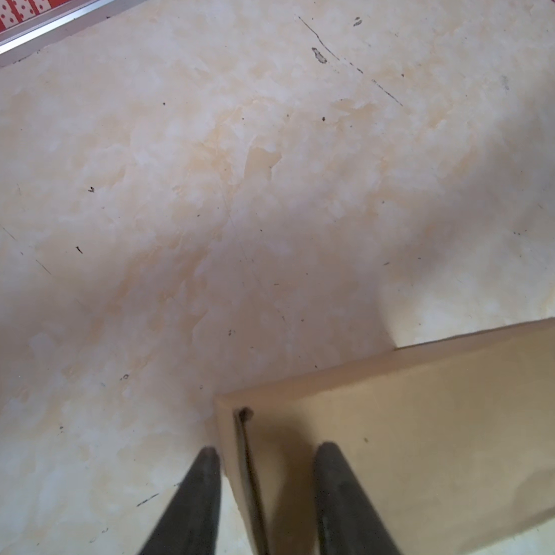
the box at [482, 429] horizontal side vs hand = Right.
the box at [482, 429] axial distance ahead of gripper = 0.013m.
